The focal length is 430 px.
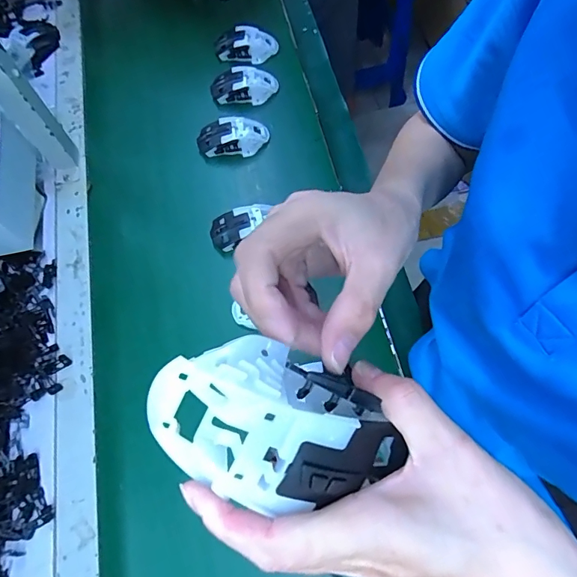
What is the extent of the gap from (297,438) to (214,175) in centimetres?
64.5

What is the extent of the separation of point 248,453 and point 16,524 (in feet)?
1.675

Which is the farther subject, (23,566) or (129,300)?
(129,300)

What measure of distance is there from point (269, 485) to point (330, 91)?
0.720 metres

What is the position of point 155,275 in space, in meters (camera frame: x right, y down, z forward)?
(-0.228, -0.023, 0.732)

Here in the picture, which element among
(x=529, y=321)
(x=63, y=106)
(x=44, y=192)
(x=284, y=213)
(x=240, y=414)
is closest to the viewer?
(x=240, y=414)

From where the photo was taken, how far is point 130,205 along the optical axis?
2.310 ft

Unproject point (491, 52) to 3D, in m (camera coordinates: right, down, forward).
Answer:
(0.130, -0.152, 0.276)

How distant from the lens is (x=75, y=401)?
0.571 metres

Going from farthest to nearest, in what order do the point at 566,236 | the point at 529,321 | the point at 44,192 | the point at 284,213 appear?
the point at 44,192 > the point at 529,321 > the point at 566,236 > the point at 284,213

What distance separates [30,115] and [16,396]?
0.393 metres

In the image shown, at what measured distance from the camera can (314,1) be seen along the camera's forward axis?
88.4 centimetres

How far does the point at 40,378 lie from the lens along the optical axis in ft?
1.875

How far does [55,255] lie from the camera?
66.9cm

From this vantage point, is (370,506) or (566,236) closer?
(370,506)

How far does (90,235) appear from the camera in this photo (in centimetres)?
68.7

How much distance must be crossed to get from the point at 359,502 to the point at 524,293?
154 millimetres

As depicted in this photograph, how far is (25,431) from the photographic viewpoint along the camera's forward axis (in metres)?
0.556

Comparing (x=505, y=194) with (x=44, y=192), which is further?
(x=44, y=192)

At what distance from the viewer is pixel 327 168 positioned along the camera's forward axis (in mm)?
686

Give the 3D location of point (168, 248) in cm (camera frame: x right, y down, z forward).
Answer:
(-20.6, -6.9, 72.8)

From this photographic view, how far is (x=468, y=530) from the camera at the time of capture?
156 millimetres

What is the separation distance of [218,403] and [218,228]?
0.496 m
